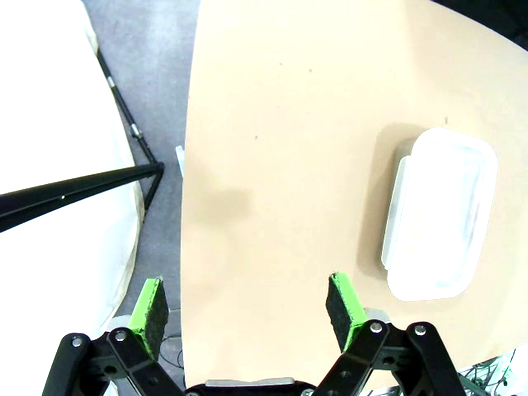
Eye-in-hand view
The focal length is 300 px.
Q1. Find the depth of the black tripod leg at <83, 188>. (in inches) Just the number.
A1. 19.0

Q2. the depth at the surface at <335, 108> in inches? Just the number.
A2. 12.4

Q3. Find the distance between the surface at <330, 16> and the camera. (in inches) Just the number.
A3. 11.6

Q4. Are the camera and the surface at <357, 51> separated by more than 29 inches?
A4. No

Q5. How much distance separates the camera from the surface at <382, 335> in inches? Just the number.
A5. 3.5

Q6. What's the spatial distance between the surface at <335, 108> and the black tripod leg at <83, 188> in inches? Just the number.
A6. 17.5

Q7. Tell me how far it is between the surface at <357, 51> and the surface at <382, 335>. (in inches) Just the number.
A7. 12.5

